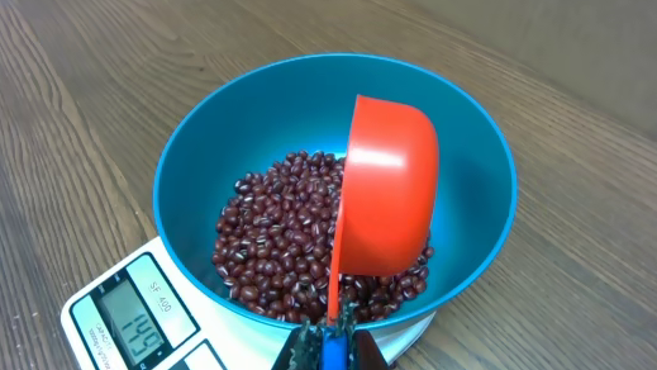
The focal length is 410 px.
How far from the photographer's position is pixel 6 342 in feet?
0.819

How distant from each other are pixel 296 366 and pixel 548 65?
0.414 m

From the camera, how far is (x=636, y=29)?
316 mm

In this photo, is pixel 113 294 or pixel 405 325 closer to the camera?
pixel 405 325

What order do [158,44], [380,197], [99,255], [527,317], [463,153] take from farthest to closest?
[158,44] → [99,255] → [527,317] → [463,153] → [380,197]

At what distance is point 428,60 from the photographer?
42.1 centimetres

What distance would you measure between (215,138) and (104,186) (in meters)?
0.147

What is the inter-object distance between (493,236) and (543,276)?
4.79 inches

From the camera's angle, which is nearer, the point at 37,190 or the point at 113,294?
the point at 113,294

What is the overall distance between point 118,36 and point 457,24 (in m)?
0.375

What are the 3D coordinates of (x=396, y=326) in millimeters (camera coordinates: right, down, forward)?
(26, 54, 154)

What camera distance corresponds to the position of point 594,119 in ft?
1.177

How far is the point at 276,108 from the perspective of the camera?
0.256m

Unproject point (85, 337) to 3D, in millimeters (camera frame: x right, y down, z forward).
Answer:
(-138, 87, 234)

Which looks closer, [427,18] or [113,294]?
[113,294]

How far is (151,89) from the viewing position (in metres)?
0.403

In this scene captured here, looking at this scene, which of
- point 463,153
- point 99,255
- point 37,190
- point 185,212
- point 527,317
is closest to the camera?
point 185,212

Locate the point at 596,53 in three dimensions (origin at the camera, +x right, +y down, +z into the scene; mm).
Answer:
(232, -113, 349)

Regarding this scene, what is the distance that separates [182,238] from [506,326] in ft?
0.637

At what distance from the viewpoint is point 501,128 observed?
0.355 m

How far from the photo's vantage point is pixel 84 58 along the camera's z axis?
43.8 centimetres

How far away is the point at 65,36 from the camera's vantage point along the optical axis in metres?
0.468

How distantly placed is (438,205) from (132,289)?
0.627 feet
